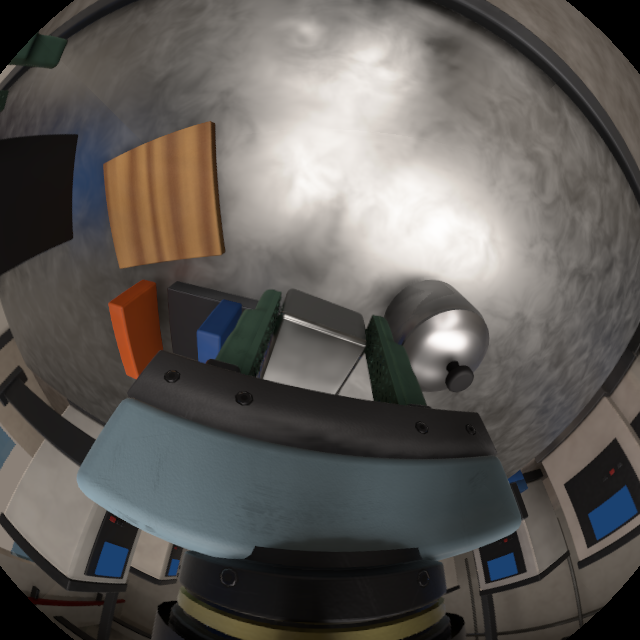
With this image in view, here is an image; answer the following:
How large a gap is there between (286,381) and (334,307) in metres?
0.06

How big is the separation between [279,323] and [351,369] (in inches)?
2.05

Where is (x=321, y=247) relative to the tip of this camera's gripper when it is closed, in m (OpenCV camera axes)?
(-0.001, -0.079, 0.113)

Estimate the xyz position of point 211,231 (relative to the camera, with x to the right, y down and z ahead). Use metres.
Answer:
(-0.123, -0.100, 0.244)

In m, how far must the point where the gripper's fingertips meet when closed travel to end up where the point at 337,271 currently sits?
0.14

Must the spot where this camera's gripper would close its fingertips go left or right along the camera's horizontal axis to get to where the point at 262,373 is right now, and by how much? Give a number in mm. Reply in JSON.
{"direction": "left", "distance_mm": 39}

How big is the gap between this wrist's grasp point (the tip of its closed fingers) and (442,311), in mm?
133

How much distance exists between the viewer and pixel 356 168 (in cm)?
22.0

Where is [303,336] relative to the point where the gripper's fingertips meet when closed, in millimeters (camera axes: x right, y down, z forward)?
(-12, 11, -19)

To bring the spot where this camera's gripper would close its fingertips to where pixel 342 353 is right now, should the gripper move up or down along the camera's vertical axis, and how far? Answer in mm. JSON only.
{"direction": "down", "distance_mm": 22}

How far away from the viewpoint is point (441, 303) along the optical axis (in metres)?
0.22

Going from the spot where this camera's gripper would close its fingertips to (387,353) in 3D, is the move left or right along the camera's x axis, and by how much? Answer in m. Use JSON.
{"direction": "right", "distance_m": 0.031}

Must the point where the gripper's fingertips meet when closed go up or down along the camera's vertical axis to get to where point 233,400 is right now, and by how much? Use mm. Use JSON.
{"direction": "down", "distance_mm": 22}

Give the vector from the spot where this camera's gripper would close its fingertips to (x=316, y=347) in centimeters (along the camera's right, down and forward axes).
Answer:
(-0.5, 1.8, -1.5)

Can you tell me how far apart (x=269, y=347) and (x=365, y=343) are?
56mm

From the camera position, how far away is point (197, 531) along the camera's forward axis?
0.087 feet

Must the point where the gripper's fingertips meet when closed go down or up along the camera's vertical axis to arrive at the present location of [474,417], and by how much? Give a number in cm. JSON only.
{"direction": "down", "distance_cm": 3.7}

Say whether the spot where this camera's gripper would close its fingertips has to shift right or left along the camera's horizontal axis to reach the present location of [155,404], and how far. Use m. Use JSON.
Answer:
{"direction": "left", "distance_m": 0.042}

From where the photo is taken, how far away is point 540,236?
0.23m

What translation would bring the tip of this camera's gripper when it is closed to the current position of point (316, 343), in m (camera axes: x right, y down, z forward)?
(-0.005, 0.015, -0.017)
